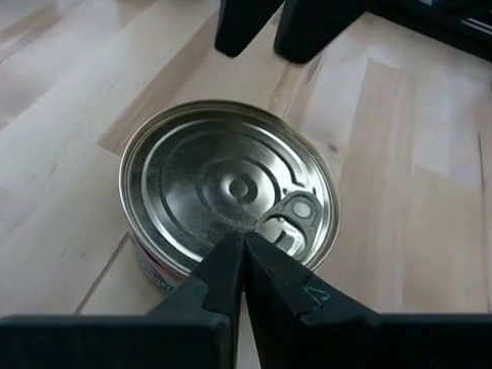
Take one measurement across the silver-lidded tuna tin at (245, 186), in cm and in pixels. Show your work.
Real size ≈ 8.1 cm
Opposite edges: (122, 204), (331, 174)
Apparent size = √((331 − 122)² + (204 − 174)²) = 211 px
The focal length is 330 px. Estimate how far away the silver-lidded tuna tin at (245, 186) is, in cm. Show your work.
Depth = focal length × real size ÷ apparent size = 330 × 8.1 ÷ 211 = 12.7 cm
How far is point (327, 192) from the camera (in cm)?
12.9
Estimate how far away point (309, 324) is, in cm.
5.4
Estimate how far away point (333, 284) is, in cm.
15.4
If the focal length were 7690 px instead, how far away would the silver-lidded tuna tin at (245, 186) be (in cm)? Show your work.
Depth = focal length × real size ÷ apparent size = 7690 × 8.1 ÷ 211 = 295.2 cm
